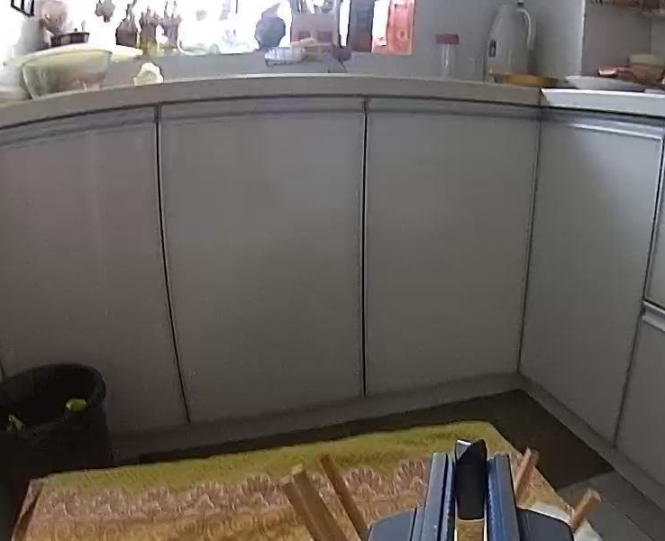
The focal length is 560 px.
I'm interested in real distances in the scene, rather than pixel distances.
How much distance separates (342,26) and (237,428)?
3.685 ft

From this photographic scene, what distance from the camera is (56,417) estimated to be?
0.973 meters

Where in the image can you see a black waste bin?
[42, 415]

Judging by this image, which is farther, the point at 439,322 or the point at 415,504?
the point at 439,322

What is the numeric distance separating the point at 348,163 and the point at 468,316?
0.459 metres

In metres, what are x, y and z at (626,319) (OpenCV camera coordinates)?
(0.546, 0.085, 0.932)

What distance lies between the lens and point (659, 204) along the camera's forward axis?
2.723 feet

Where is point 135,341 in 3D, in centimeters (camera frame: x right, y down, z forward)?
(-40.6, 13.0, 107.8)

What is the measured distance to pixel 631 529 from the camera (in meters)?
0.853

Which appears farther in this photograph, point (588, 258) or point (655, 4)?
point (655, 4)

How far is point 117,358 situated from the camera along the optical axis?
3.534 ft

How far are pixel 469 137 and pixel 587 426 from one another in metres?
0.691

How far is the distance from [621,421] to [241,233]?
2.734 ft

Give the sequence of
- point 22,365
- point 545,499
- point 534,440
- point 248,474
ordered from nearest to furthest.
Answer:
point 545,499
point 248,474
point 22,365
point 534,440

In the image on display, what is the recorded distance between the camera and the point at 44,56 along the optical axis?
105.4cm

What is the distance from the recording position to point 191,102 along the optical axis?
0.987 meters

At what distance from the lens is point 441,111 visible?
110.6 cm

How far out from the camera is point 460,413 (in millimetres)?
1300
